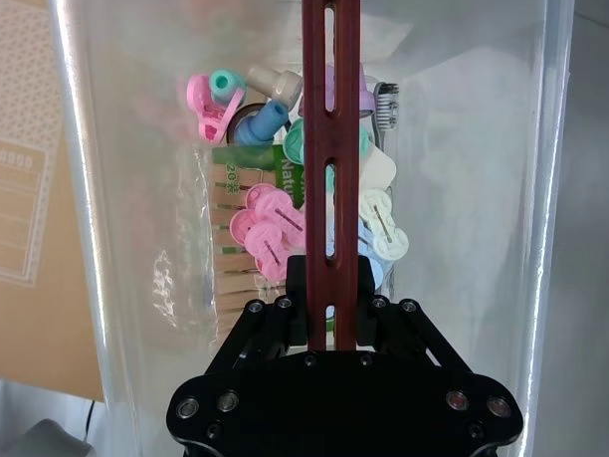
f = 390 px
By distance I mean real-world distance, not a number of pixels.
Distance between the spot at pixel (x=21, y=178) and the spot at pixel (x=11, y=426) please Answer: 17.6 in.
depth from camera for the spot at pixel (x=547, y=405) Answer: 42.2 in.
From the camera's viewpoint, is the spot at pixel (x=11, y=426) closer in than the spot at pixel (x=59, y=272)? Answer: No.
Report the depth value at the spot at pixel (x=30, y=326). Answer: 19.3 in.
